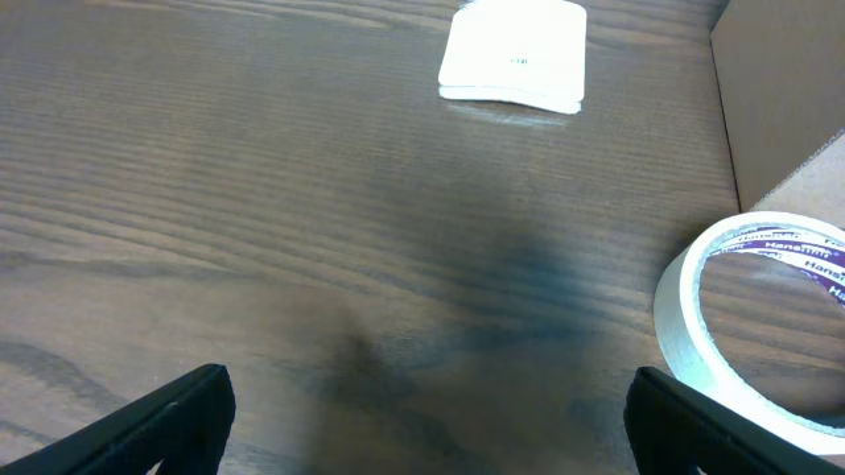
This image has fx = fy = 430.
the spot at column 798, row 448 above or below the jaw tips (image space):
Below.
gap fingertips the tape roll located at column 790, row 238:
17.8 cm.
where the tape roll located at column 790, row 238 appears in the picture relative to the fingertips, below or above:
Above.
